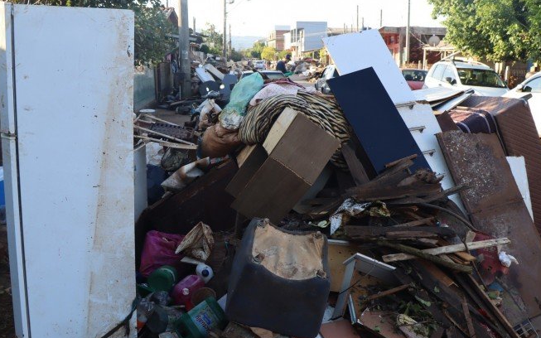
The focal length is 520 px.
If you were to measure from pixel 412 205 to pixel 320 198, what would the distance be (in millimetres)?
846

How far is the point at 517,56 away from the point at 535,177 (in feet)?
47.3

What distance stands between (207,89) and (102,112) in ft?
52.5

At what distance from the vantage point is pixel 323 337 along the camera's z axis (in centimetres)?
333

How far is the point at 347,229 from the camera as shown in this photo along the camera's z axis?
3969 mm

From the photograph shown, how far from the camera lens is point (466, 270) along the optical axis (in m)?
3.85

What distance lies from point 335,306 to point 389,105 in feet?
7.11

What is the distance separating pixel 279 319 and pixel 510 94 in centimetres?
1087

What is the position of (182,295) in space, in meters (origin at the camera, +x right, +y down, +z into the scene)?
(-0.68, 0.97, 3.98)

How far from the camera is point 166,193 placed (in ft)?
18.6

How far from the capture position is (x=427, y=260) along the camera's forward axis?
3924 mm

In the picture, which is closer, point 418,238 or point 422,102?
point 418,238

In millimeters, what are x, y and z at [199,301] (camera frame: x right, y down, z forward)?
(-528, 985, 3825)

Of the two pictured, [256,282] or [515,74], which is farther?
[515,74]

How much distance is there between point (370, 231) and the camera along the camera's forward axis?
12.9ft

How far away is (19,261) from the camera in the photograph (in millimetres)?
3203

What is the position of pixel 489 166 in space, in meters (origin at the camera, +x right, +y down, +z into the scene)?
(2.17, -0.02, 5.14)

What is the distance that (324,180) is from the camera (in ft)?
16.3

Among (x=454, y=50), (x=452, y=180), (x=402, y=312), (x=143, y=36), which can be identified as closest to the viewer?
(x=402, y=312)

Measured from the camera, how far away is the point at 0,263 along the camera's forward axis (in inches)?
186

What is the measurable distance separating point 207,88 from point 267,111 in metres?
14.7

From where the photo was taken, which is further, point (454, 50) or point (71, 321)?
point (454, 50)

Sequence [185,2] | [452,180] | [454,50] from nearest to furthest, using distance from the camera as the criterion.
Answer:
[452,180], [185,2], [454,50]
